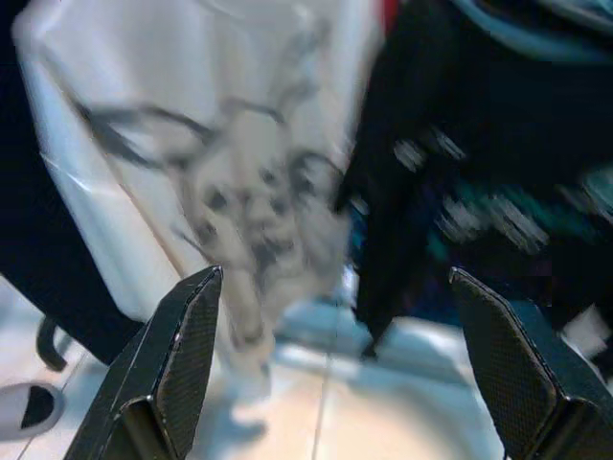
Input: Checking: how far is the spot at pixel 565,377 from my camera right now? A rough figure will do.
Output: ~3 in
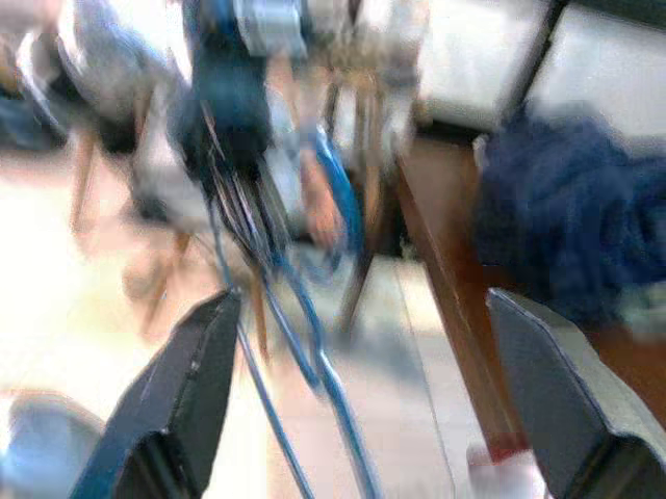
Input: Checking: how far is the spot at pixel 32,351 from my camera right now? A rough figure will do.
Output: ~42 in
